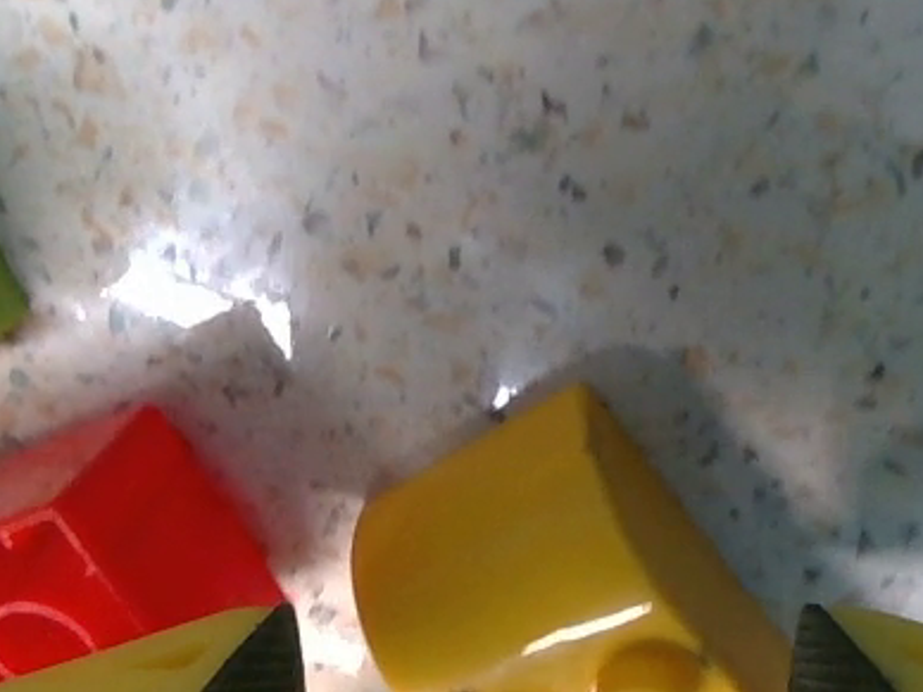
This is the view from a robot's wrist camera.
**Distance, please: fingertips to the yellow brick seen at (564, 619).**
The yellow brick seen at (564, 619) is 10 mm away.

